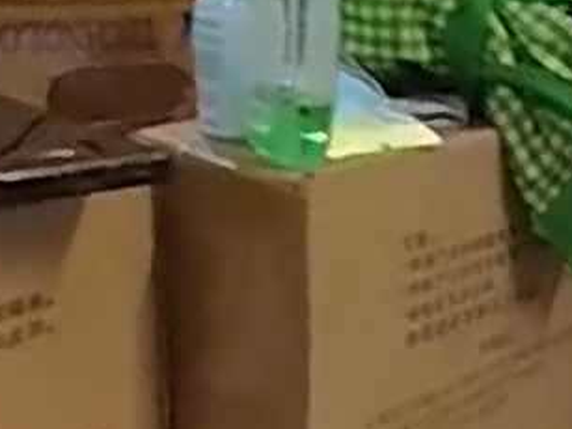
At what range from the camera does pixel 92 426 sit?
22.72 inches

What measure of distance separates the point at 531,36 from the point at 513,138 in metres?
0.050

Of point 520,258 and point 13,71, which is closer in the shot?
point 520,258

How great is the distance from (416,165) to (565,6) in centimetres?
12.5

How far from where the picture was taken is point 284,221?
54.6 cm

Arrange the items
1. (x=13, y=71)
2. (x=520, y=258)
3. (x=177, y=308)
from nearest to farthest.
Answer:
(x=177, y=308), (x=520, y=258), (x=13, y=71)

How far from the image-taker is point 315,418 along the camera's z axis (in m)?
0.572

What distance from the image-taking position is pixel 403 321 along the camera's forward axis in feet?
1.993

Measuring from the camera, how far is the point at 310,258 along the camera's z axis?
54.6 centimetres

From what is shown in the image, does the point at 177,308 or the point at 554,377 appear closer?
the point at 177,308

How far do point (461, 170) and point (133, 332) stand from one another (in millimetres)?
167

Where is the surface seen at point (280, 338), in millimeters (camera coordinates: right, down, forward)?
(-2, 51, 561)

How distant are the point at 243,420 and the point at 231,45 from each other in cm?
16.0

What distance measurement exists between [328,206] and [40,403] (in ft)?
0.463

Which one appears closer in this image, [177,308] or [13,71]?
[177,308]

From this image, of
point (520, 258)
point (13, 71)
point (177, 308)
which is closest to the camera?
point (177, 308)

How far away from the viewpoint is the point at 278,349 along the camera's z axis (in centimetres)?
56.2

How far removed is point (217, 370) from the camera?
1.935 ft

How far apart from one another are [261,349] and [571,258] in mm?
182

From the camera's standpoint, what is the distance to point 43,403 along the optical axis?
55.4 cm

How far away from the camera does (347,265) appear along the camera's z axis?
1.858 feet

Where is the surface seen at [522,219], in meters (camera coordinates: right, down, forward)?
(0.117, 0.002, 0.665)

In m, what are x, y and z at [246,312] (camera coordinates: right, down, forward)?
(-0.016, 0.041, 0.572)
